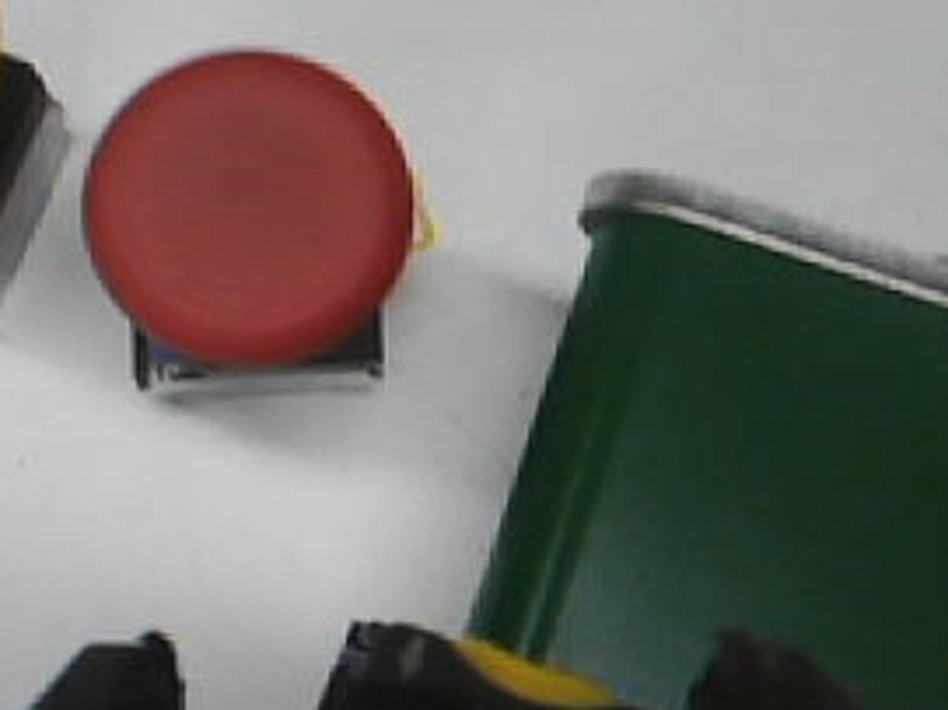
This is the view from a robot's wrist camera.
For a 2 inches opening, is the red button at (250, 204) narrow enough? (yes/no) Yes.
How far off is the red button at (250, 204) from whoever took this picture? 7.8 inches.
